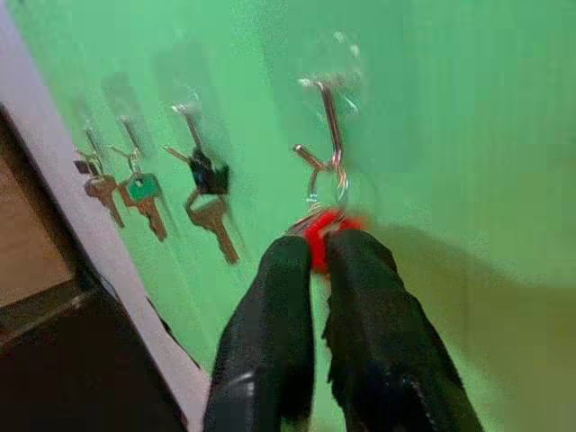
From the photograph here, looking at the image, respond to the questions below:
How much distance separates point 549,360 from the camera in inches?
3.61

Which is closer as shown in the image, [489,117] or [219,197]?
[489,117]

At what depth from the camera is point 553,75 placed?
67mm

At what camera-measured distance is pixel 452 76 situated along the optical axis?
8.0cm

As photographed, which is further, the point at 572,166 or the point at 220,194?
the point at 220,194

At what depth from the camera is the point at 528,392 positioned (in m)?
0.101

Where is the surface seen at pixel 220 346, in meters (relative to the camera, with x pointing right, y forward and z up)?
(-0.013, 0.068, -0.025)

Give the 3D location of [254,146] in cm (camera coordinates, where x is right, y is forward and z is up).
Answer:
(-1.3, 14.3, 2.5)

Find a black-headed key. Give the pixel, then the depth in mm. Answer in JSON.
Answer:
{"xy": [210, 177], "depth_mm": 168}

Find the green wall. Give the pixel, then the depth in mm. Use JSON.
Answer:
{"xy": [431, 135], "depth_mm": 88}

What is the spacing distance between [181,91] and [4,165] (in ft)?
2.224

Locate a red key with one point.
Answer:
[327,229]

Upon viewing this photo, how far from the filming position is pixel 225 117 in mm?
149

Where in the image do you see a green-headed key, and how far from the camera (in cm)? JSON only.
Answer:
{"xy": [142, 191], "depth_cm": 23.9}

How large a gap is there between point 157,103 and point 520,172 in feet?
0.549

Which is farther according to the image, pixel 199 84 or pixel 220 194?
pixel 220 194

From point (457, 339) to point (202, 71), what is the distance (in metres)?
0.134

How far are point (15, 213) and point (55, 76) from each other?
50.2 centimetres

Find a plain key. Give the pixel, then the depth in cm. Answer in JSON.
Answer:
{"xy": [99, 189], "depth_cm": 30.7}

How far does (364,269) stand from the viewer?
80mm

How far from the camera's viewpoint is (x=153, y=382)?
803 mm

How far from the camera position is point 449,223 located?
95 mm
